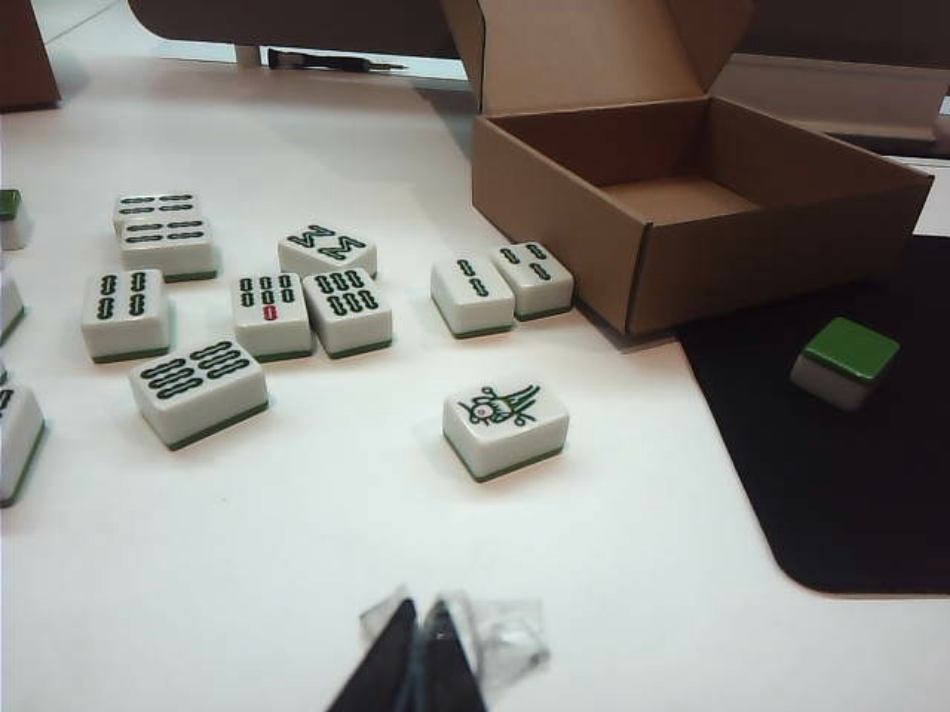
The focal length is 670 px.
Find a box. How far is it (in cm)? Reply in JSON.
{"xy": [774, 221], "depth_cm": 33.1}
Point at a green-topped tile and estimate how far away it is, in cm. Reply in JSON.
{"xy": [846, 347], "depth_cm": 31.7}
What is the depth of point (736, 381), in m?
0.327
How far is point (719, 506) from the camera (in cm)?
26.7
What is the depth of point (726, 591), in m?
0.237
